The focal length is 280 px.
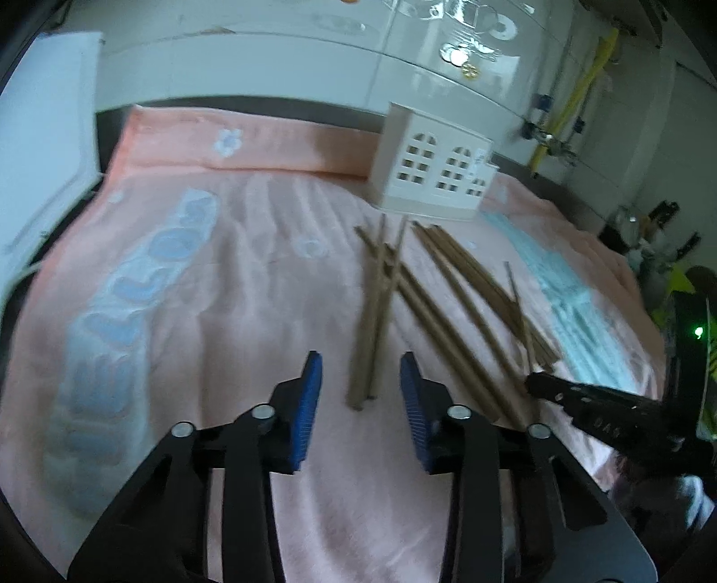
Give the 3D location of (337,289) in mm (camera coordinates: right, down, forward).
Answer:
(-19, 0, 224)

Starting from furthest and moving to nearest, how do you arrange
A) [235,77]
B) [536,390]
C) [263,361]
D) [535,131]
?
[535,131]
[235,77]
[536,390]
[263,361]

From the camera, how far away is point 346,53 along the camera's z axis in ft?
1.023

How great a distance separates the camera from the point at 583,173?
0.555 m

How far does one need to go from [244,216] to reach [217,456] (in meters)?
0.258

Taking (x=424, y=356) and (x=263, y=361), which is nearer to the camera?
(x=263, y=361)

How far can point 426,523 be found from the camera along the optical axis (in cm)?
10.7

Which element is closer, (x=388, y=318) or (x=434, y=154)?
(x=388, y=318)

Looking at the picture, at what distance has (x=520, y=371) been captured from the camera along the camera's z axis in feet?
0.678

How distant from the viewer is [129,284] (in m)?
0.166

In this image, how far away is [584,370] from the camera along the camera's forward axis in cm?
22.9

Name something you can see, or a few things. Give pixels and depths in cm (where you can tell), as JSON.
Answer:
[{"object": "holder", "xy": [433, 168], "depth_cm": 33.5}, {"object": "yellow pipe", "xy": [580, 88]}]

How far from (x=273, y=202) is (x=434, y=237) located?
0.664 feet

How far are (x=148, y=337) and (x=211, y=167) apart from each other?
0.300 metres

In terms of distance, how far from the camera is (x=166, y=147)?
285 millimetres

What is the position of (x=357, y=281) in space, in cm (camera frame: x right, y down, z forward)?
(-0.3, -0.7, 23.9)

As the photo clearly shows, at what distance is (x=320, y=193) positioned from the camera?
0.350 metres

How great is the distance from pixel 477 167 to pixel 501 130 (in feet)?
0.800
